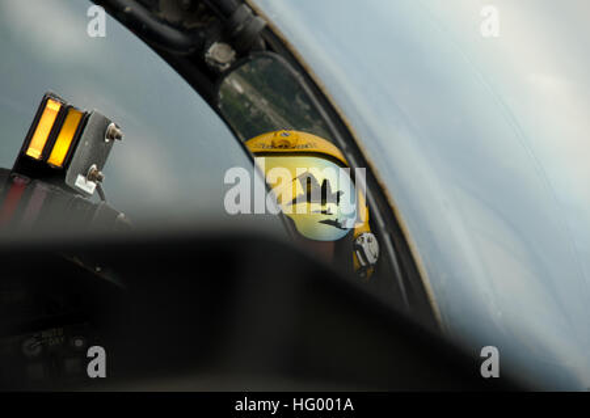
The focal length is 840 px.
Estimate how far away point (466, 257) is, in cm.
58.2
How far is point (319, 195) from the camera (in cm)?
63.2
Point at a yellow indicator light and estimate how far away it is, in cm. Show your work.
Position in the image: (43, 129)
Opposite edges: (32, 156), (54, 100)
Size in the image = √((54 - 32)² + (156 - 100)²) = 60 px
Physical size ≈ 4.5 cm
Distance from the camera = focal length × physical size / size in the image = 840 × 4.5 / 60 = 63.0 cm
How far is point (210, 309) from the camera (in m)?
0.532
